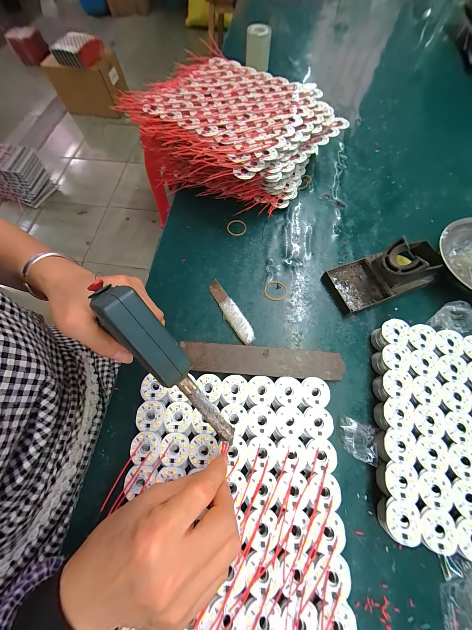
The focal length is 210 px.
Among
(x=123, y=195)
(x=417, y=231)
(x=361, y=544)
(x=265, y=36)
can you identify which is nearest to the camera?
(x=361, y=544)

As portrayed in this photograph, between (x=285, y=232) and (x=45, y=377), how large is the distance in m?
0.358

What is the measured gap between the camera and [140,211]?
116.6 centimetres

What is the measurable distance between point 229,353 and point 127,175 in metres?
1.481

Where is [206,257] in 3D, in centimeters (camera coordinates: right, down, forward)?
(-4.5, -9.0, 32.9)

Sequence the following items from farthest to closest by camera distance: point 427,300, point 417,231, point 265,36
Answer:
point 265,36, point 417,231, point 427,300

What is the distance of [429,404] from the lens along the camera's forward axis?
0.239 m

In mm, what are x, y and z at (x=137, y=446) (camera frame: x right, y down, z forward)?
(-105, 138, 231)

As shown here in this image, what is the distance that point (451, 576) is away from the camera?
20.9 centimetres

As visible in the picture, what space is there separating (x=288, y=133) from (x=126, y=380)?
41.2 centimetres

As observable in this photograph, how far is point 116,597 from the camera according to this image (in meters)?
0.144

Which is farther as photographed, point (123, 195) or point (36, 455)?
point (123, 195)

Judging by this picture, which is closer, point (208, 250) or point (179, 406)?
point (179, 406)

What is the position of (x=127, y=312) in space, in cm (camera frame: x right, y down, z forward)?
(-7.6, -0.3, 14.9)

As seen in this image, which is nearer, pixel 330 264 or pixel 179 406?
pixel 179 406

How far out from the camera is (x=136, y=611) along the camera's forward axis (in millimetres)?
143

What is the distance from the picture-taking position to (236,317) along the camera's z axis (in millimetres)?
290

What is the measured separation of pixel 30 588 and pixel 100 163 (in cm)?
174.1

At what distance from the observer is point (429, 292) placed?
0.304 meters

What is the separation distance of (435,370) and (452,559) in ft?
0.574

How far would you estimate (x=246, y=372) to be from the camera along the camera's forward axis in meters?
0.260

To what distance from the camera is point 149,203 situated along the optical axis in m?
1.159

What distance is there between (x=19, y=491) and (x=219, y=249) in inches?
14.35
